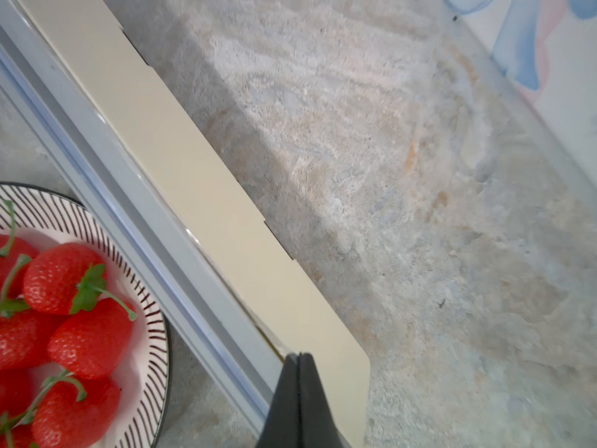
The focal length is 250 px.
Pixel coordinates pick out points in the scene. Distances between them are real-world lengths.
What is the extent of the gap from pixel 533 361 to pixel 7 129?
1.477 ft

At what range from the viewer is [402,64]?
221 millimetres

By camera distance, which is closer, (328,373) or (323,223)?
(328,373)

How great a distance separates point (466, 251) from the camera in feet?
0.69

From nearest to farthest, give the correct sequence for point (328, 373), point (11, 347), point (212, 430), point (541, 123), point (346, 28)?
point (328, 373)
point (11, 347)
point (212, 430)
point (346, 28)
point (541, 123)

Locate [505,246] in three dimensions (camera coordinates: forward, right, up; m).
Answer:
(0.214, 0.182, -0.019)

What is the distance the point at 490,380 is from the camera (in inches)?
7.99

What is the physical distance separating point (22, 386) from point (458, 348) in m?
0.30

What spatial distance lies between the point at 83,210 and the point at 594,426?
1.378 ft

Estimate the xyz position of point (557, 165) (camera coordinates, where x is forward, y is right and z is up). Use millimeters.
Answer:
(232, 247, 52)

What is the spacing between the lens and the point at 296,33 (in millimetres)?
216

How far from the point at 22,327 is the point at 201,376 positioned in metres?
0.10

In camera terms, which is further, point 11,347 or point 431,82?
point 431,82

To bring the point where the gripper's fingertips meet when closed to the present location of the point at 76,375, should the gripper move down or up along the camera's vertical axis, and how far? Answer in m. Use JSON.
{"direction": "down", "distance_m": 0.031}

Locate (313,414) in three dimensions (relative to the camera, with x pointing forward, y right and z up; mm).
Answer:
(65, 4, -46)

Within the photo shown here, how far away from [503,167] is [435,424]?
0.21 metres

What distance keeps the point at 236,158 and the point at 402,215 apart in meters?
0.14

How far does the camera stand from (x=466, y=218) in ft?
0.70

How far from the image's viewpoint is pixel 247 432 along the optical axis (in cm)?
18.4

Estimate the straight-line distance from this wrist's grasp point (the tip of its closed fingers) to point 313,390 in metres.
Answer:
0.02

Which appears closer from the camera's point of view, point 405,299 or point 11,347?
point 11,347

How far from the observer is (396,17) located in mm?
225

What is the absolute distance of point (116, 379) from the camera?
167mm

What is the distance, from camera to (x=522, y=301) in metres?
0.21

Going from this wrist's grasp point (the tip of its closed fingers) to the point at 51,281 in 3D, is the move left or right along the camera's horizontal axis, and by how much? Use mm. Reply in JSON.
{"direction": "left", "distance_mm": 141}

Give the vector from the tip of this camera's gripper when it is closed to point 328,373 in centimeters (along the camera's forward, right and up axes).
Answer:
(2.4, 1.1, -1.6)

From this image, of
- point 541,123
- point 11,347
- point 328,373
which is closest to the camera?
point 328,373
